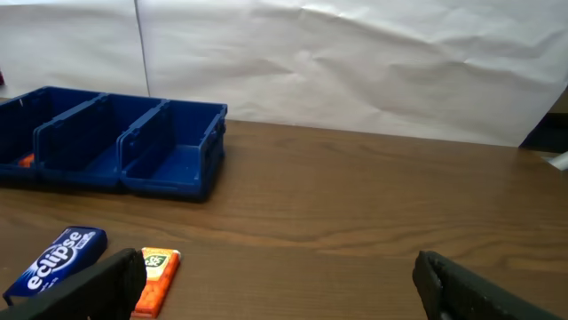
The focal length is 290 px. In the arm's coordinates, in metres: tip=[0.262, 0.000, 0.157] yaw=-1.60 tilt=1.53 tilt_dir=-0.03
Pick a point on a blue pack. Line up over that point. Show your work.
Blue pack: pixel (54, 260)
Going straight down, the gripper lands: below the picture
Gap right in the picture ≈ -0.188 m
Gap up in the picture ≈ 0.097 m
Picture right, in the arm's axes = (cos(yaw), sin(yaw)) = (cos(-1.60), sin(-1.60)) = (-0.029, -1.000)
Picture up, in the arm's axes = (-sin(yaw), cos(yaw)) = (1.000, -0.029)
Move = gap right × picture right + gap up × picture up = -0.188 × (-0.029, -1.000) + 0.097 × (1.000, -0.029) = (0.102, 0.185) m
New position = tip + move = (0.262, 0.000) + (0.102, 0.185) = (0.364, 0.185) m
Length of the move = √(0.102² + 0.185²) = 0.211 m
Lined up before moving (within 0.02 m)? 0.211 ≥ 0.02, so no
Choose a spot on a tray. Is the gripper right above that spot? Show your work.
Tray: pixel (169, 146)
Going straight down, the gripper lands: below the picture
Gap right in the picture ≈ -0.177 m
Gap up in the picture ≈ 0.338 m
Picture right, in the arm's axes = (cos(yaw), sin(yaw)) = (cos(-1.60), sin(-1.60)) = (-0.029, -1.000)
Picture up, in the arm's axes = (-sin(yaw), cos(yaw)) = (1.000, -0.029)
Move = gap right × picture right + gap up × picture up = -0.177 × (-0.029, -1.000) + 0.338 × (1.000, -0.029) = (0.343, 0.167) m
New position = tip + move = (0.262, 0.000) + (0.343, 0.167) = (0.605, 0.167) m
Length of the move = √(0.343² + 0.167²) = 0.381 m
Lined up (within 0.02 m)? 0.381 ≥ 0.02, so no
